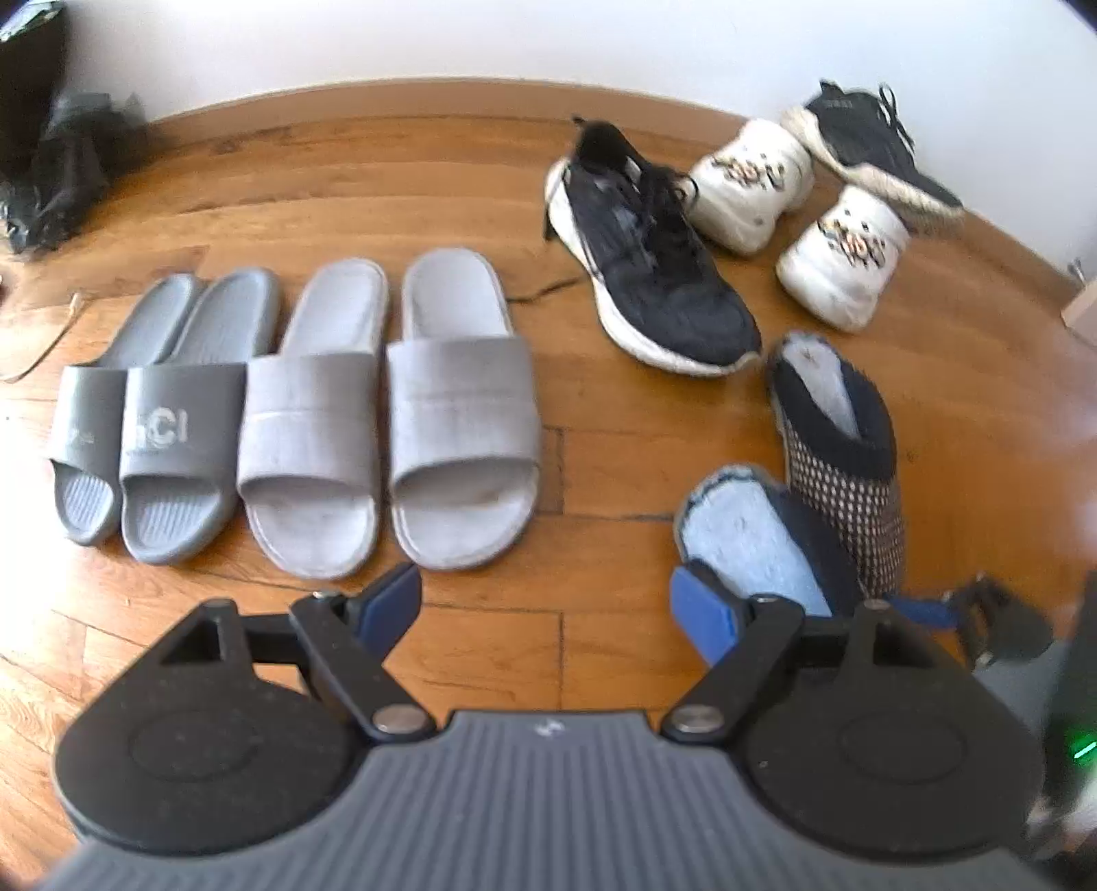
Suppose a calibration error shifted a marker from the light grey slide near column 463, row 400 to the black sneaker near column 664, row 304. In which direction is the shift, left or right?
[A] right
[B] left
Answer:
[A]
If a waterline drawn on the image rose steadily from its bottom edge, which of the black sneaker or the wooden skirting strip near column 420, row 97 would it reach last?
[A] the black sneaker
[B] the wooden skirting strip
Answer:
[B]
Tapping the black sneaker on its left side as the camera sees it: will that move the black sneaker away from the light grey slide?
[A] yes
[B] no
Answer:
[A]
